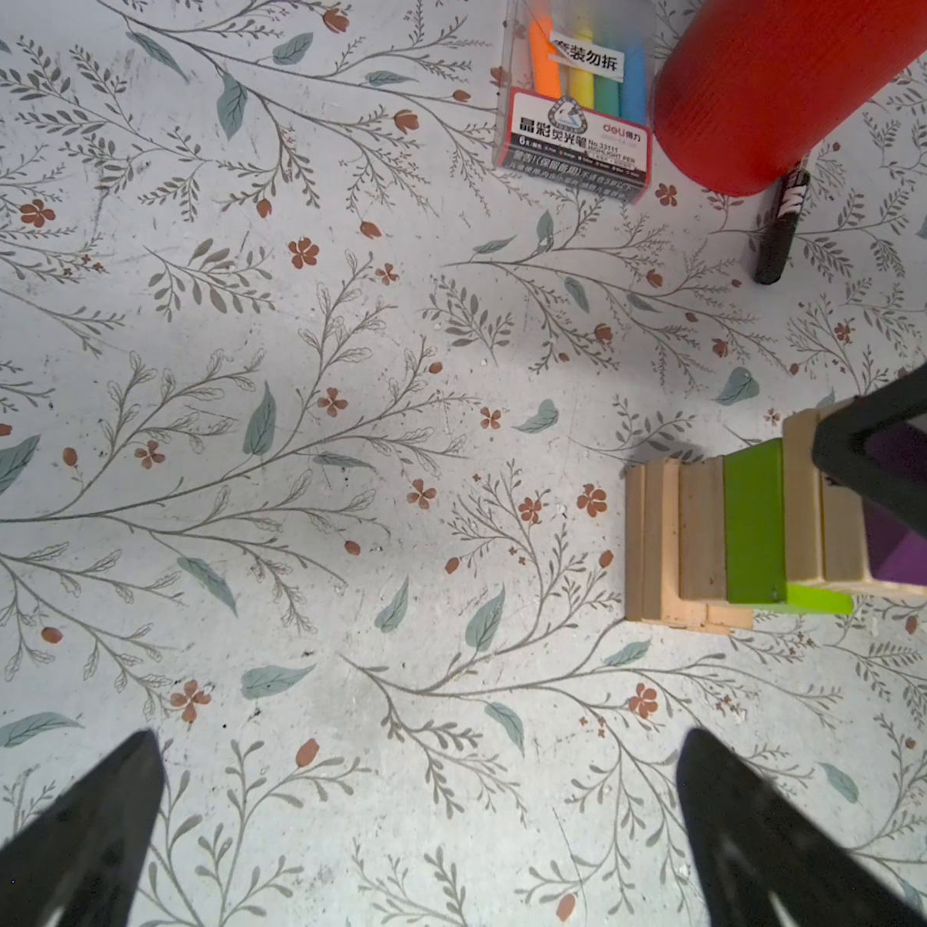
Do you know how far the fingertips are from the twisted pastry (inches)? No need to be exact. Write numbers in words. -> no twisted pastry visible
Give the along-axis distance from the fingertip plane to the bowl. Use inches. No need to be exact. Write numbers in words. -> bowl not visible
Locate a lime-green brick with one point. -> (756, 522)
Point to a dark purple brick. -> (913, 558)
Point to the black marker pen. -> (783, 225)
